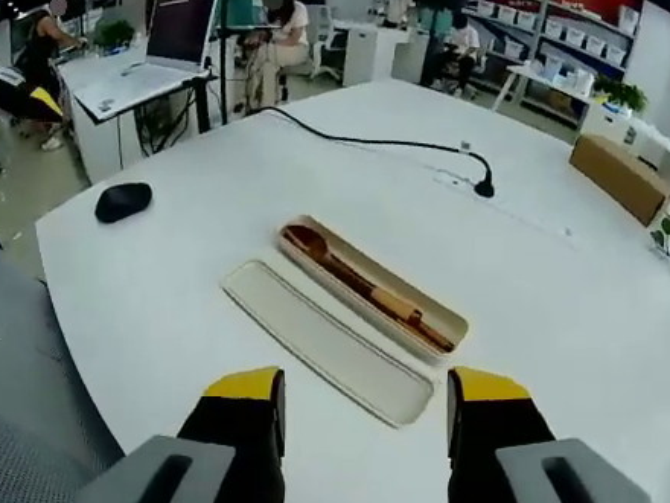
The 3D distance between point (331,142) and the white office table at (160,269) comes to 0.409 m.
The segment joining point (568,354) and point (401,421) has a length of 0.216 m.
Seen from the camera, point (399,400) lies at a depth of 0.258 m.
